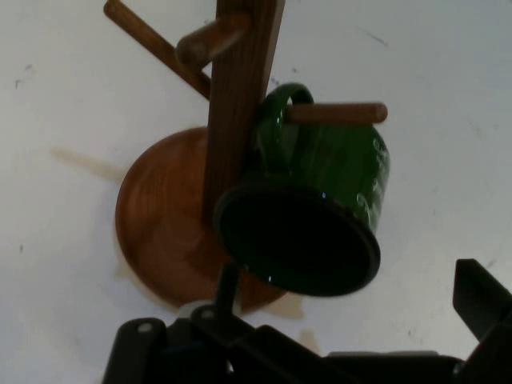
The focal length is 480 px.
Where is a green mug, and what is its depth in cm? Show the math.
Position in the image: (298, 222)
Edge pixels: (246, 166), (377, 224)
Apparent size = sqrt((377 - 246)^2 + (224 - 166)^2) = 143 px
True size ≈ 7.6 cm
Distance from the camera = focal length * true size / apparent size = 480 * 7.6 / 143 = 25.5 cm
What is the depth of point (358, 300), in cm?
35.0
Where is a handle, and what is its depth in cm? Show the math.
Position in the image: (270, 116)
Edge pixels: (265, 165), (294, 83)
Apparent size = sqrt((294 - 265)^2 + (165 - 83)^2) = 87 px
True size ≈ 4.4 cm
Distance from the camera = focal length * true size / apparent size = 480 * 4.4 / 87 = 24.3 cm
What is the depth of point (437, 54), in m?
0.49
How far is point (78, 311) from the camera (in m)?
0.32
